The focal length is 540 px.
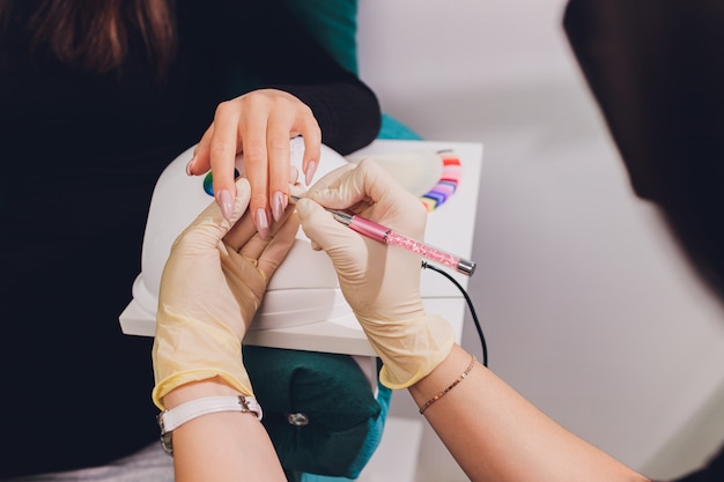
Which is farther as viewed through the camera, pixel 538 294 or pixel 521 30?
pixel 538 294

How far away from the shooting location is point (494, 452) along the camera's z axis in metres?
0.51

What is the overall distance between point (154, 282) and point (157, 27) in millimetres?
394

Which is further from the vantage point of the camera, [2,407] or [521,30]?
[521,30]

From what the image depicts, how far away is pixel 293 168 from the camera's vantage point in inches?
21.8

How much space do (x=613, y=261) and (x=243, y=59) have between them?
715 mm

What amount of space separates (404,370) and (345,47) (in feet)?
1.79

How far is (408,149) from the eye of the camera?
82cm

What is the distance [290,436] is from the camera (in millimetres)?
615

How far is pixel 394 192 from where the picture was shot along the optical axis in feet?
1.66

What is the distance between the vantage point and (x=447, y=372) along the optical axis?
53cm

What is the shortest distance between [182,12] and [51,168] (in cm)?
29

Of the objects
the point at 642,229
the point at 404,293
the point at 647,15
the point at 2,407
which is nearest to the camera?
the point at 404,293

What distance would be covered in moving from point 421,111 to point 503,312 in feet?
1.42

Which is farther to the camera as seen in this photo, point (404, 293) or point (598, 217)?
point (598, 217)

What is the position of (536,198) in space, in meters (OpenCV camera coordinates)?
(0.31, -0.08, 0.97)

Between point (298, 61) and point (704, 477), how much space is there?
0.76 meters

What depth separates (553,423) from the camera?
1.75ft

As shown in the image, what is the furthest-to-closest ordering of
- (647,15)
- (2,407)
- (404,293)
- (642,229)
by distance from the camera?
(642,229) > (647,15) > (2,407) > (404,293)

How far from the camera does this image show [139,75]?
756mm

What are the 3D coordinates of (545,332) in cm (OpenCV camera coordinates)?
(36, 18, 108)

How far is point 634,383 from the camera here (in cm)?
104

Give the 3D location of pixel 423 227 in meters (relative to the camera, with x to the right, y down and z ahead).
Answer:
(0.06, -0.01, 0.53)
